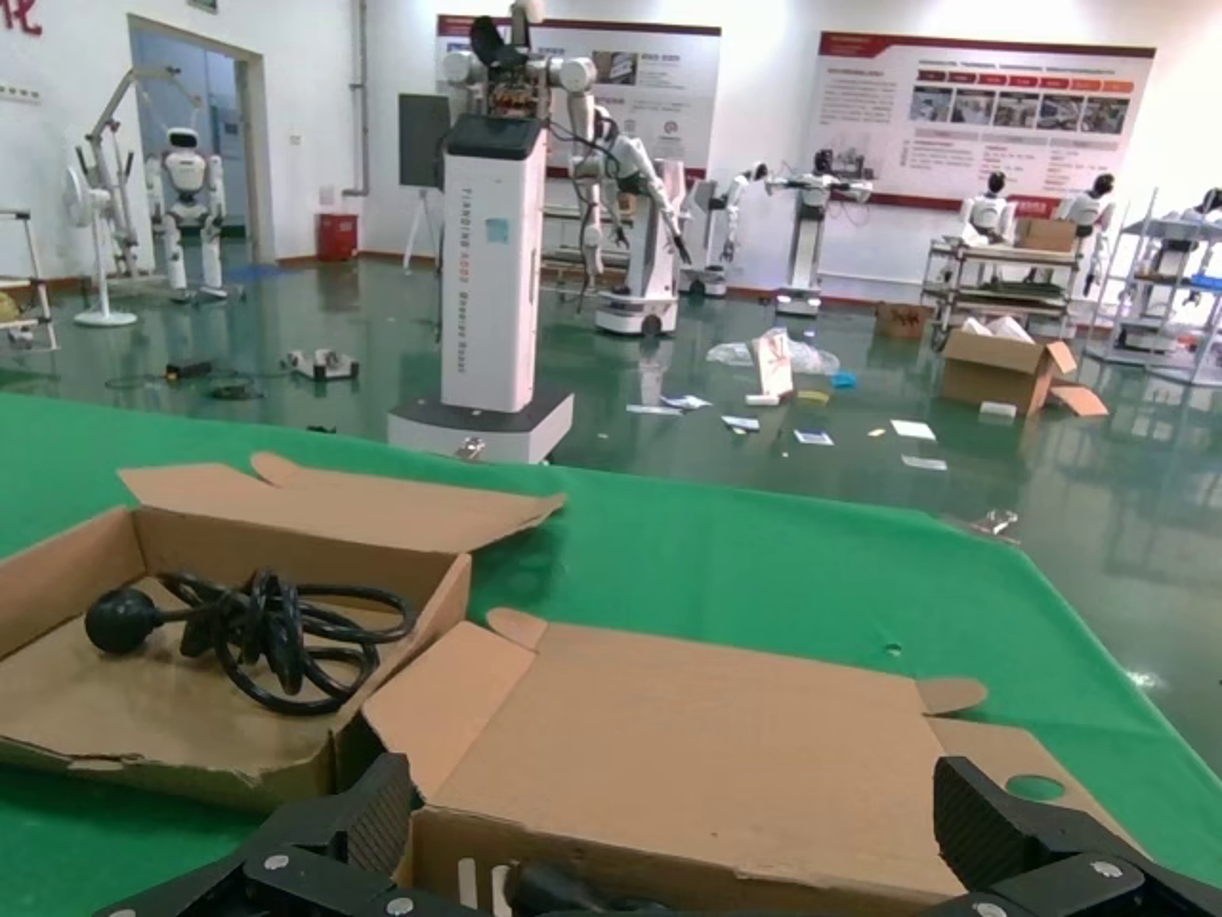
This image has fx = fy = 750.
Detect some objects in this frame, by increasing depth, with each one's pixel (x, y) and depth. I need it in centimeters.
open cardboard box: [680, 774], 33.8 cm
open cardboard box: [155, 719], 39.2 cm
coiled black cable: [319, 658], 45.3 cm
white humanoid robot: [489, 398], 264.8 cm
metal cart: [20, 329], 406.1 cm
open cardboard box: [978, 369], 451.3 cm
white standing fan: [84, 205], 476.7 cm
clear plastic bag: [806, 358], 488.1 cm
white humanoid robot: [197, 182], 535.1 cm
white humanoid robot: [1093, 211], 549.3 cm
metal cart: [1144, 335], 560.8 cm
white humanoid robot: [636, 289], 579.7 cm
metal cart: [953, 268], 580.8 cm
wall poster: [927, 121], 634.8 cm
wall poster: [657, 83], 661.0 cm
white humanoid robot: [800, 295], 674.8 cm
red box: [338, 234], 680.3 cm
white humanoid robot: [705, 276], 693.0 cm

